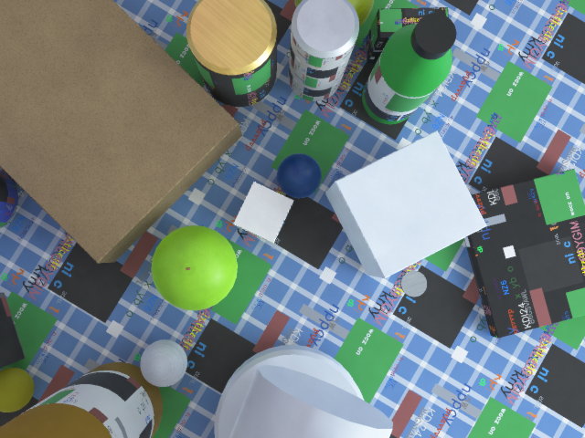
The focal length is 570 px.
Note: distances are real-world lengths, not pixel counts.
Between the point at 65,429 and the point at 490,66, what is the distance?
50.1 centimetres

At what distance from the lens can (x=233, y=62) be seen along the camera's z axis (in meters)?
0.465

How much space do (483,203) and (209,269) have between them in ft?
0.881

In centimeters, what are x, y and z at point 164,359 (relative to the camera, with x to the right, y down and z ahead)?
(-11.5, 12.7, 51.5)

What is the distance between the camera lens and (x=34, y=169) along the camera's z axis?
509 millimetres

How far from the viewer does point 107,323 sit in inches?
21.92

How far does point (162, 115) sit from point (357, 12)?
7.93 inches

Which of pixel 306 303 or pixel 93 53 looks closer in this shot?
pixel 93 53

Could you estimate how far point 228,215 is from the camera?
567 millimetres

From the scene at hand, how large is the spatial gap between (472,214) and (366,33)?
0.224 m

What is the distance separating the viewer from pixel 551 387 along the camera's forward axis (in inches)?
22.25

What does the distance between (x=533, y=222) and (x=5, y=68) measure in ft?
1.674

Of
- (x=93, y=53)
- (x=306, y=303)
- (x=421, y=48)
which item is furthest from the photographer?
(x=306, y=303)

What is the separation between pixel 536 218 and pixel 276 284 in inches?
10.20

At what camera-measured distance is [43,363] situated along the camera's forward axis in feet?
1.813

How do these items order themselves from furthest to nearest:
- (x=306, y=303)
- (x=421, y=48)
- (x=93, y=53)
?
1. (x=306, y=303)
2. (x=93, y=53)
3. (x=421, y=48)

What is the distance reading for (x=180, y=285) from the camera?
1.615ft

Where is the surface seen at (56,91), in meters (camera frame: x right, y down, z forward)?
(-0.211, -0.114, 0.514)

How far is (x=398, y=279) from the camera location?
56.7 cm

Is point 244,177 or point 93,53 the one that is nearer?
point 93,53

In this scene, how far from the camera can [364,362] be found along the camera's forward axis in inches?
22.10

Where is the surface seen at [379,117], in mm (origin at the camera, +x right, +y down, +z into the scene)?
(85, -99, 560)
